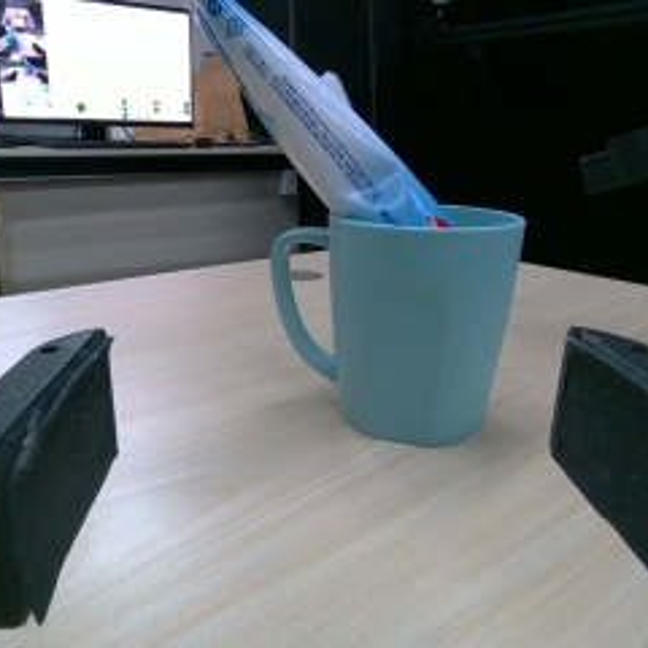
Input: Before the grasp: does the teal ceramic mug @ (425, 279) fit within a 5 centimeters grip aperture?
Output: no
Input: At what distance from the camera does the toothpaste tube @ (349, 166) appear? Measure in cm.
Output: 26.1 centimeters
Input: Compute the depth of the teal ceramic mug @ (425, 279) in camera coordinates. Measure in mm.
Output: 241 millimeters
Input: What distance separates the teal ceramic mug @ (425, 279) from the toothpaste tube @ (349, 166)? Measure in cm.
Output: 6.3 centimeters
